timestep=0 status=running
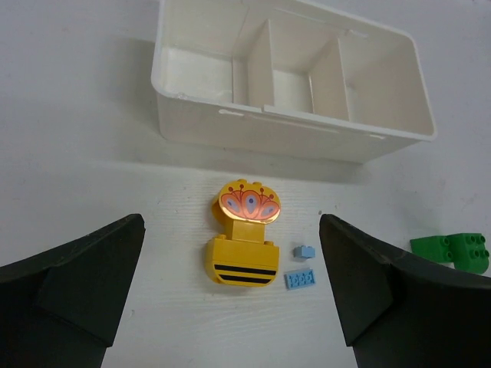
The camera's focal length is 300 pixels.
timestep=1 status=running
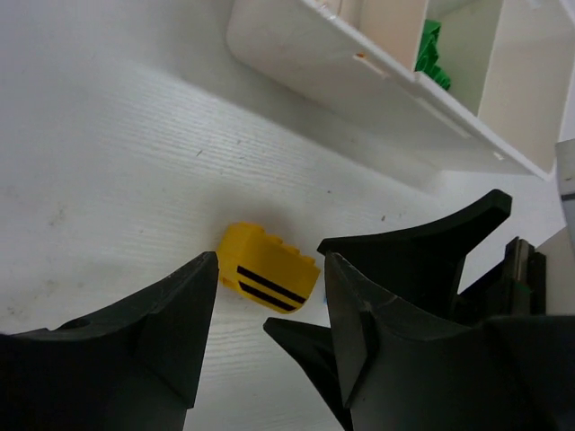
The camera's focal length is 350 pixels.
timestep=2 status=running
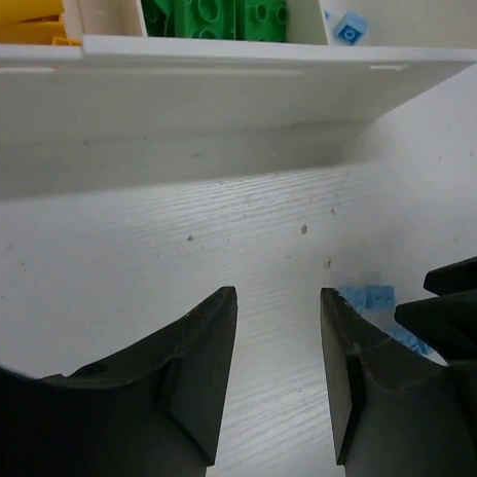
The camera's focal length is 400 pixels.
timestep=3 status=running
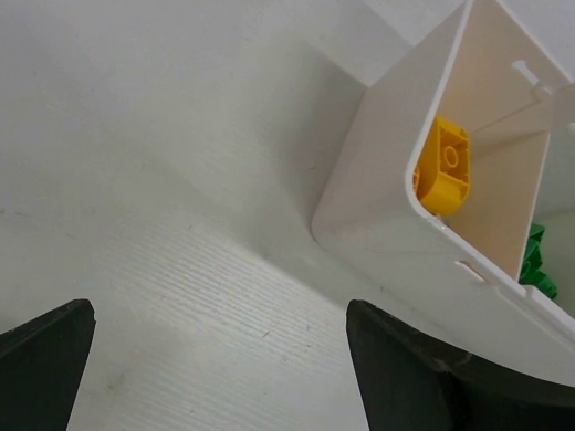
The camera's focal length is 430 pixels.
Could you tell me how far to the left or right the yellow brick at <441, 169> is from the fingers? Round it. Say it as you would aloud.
Right by thirteen centimetres.

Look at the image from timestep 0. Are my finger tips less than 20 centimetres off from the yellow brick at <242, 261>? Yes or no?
Yes.

